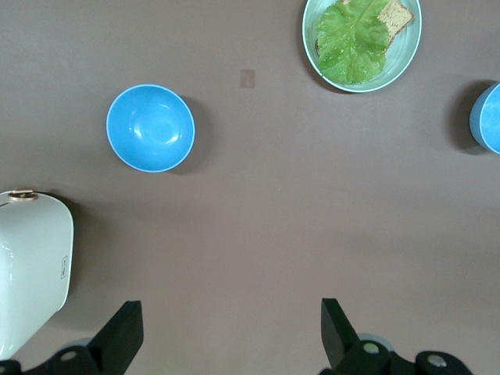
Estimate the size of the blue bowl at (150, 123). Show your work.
True size ~ 13.6 cm
Opposite edges: (150, 84), (150, 172)
Size in pixels = 172 - 84 = 88 px
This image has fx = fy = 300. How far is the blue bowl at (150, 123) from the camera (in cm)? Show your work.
Distance = focal length * true size / size in pixels = 300 * 13.6 / 88 = 46.4 cm
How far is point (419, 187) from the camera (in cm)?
57.8
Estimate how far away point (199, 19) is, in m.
0.487
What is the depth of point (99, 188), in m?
0.537
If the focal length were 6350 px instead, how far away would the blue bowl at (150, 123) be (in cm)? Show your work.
Distance = focal length * true size / size in pixels = 6350 * 13.6 / 88 = 981.4 cm
